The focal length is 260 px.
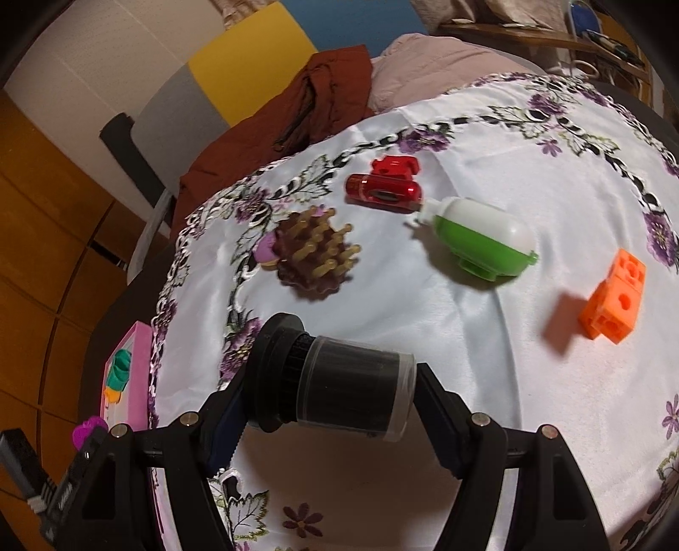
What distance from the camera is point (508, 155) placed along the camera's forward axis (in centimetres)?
18.4

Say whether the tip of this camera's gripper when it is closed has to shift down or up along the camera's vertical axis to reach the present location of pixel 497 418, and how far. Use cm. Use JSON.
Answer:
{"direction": "down", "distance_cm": 2.9}

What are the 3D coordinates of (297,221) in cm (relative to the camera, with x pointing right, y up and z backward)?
(-2.5, 5.3, -17.6)

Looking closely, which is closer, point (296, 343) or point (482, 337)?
point (296, 343)

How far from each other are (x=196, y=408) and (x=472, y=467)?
0.798 ft

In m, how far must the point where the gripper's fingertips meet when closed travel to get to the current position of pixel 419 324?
0.06

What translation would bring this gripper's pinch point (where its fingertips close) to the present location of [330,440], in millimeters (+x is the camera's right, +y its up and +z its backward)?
(-3, -53, -15)

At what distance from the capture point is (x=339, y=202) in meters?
0.25

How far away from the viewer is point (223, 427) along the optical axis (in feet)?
0.23

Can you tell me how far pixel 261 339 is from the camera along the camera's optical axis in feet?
0.33

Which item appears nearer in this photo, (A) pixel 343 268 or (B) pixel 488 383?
(B) pixel 488 383

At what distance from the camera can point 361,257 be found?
8.07 inches

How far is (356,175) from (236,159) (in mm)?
495

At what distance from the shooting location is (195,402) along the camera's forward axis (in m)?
0.22

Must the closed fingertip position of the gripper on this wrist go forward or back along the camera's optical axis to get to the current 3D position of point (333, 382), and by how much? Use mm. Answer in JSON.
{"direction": "back", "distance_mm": 36}

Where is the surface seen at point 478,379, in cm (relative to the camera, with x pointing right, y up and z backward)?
(8.1, -4.7, -12.4)

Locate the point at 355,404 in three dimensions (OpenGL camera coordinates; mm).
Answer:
(8, -40, -90)

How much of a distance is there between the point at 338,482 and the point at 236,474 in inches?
3.39

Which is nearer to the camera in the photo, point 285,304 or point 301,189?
point 285,304

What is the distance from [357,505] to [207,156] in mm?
847

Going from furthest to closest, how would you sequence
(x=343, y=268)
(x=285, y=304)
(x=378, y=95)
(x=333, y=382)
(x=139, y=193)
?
(x=139, y=193) > (x=378, y=95) > (x=285, y=304) > (x=343, y=268) > (x=333, y=382)

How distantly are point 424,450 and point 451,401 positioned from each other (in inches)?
2.46

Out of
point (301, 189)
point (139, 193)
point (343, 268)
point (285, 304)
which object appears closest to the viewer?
point (343, 268)

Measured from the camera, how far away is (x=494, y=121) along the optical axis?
21.1 cm

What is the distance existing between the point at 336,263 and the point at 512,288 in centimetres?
11.7

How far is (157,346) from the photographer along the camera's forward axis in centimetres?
29.8

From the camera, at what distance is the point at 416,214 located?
0.20 m
